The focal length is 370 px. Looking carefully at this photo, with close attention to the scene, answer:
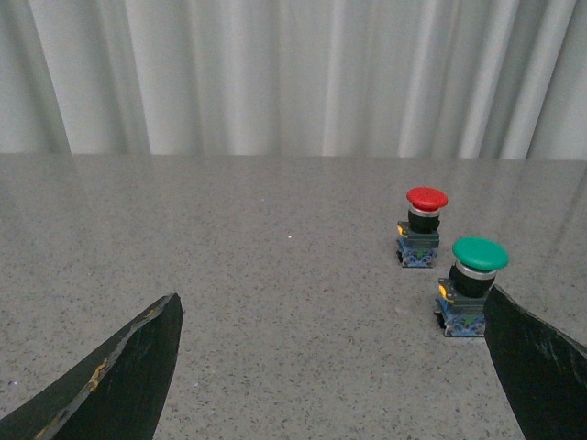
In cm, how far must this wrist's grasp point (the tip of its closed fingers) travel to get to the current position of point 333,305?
22.9

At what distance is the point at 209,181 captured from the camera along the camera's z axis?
572mm

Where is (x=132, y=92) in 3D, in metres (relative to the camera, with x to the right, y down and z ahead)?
(-0.284, -0.236, 0.643)

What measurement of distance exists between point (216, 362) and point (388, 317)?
0.476 feet

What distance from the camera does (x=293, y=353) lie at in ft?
0.905

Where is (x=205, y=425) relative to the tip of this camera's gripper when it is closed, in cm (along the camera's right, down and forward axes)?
(-6.3, 10.3, 12.4)

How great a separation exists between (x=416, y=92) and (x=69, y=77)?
1.927 ft

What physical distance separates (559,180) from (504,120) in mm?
142

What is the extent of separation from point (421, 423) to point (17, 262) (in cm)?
40.4

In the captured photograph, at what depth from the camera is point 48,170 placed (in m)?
0.610

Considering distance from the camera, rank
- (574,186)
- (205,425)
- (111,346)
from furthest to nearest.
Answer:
(574,186) → (205,425) → (111,346)

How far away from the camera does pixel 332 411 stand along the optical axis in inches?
9.26

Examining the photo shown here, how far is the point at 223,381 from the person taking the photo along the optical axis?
0.253m

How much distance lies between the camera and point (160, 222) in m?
0.453

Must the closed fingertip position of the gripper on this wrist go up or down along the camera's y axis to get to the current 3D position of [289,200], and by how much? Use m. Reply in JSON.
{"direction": "up", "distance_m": 0.056}

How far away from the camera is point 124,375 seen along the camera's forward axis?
0.233ft

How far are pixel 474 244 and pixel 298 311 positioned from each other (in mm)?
151

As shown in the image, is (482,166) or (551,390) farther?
(482,166)

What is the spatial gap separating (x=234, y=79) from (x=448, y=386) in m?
0.547

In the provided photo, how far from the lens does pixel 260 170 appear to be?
62.2 centimetres

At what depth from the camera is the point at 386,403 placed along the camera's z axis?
24.0 centimetres

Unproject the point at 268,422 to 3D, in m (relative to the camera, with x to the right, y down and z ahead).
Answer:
(-0.016, 0.123, 0.228)

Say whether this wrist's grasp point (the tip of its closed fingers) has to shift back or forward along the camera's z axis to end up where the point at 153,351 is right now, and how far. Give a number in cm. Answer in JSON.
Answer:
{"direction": "back", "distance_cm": 2.0}

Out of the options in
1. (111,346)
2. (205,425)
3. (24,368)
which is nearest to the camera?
(111,346)

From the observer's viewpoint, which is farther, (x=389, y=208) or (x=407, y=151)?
(x=407, y=151)

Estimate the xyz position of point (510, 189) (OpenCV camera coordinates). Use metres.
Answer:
(0.334, -0.056, 0.559)

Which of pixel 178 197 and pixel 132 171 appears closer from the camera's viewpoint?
pixel 178 197
